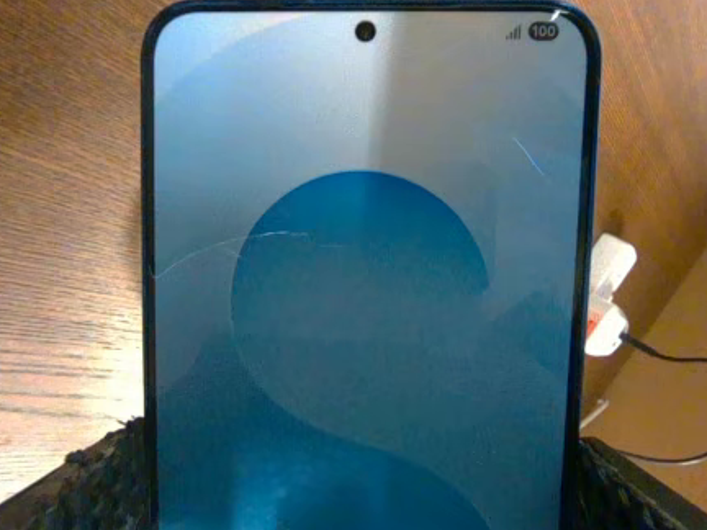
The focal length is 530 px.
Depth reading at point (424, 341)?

3.6 in.

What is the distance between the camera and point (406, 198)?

3.5 in.

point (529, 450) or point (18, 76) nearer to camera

Point (529, 450).

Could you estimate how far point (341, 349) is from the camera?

3.7 in.

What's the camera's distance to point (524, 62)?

3.4 in.

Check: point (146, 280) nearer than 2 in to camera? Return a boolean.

False

